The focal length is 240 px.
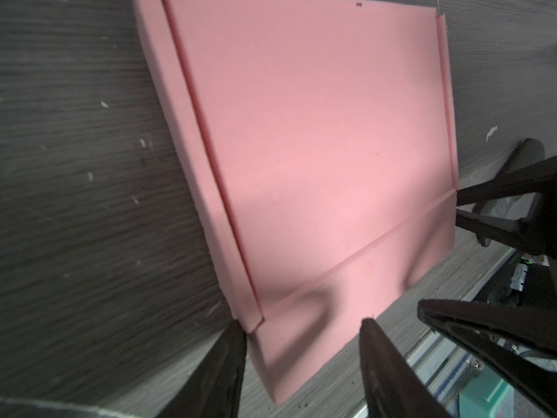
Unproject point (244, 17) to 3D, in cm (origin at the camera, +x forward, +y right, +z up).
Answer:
(7.6, -1.1, 5.8)

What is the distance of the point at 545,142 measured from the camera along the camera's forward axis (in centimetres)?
34.4

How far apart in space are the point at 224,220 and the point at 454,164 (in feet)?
0.490

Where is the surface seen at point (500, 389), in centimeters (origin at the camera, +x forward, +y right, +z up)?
(23.2, 22.7, -17.3)

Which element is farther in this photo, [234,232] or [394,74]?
[394,74]

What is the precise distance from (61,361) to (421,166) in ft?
0.586

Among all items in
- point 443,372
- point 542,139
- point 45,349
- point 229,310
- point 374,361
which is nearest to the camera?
point 374,361

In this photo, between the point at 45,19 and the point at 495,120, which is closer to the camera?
the point at 45,19

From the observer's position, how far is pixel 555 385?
0.342 feet

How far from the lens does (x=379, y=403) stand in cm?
7.6

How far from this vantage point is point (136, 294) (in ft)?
0.353

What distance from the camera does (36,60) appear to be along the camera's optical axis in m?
0.087

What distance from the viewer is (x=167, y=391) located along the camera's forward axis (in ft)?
0.385

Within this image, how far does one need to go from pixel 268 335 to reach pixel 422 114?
0.423 ft

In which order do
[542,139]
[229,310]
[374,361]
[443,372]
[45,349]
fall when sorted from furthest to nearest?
[542,139]
[443,372]
[229,310]
[45,349]
[374,361]

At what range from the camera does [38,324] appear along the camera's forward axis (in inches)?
3.75

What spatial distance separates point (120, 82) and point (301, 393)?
7.10 inches

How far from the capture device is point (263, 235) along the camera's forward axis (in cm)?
8.6

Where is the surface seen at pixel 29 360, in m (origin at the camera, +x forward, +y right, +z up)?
(0.095, -0.086, -0.049)

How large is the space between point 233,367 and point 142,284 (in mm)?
52

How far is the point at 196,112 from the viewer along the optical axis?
74 millimetres

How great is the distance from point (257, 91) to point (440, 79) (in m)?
0.118

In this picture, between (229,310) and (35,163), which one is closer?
(35,163)
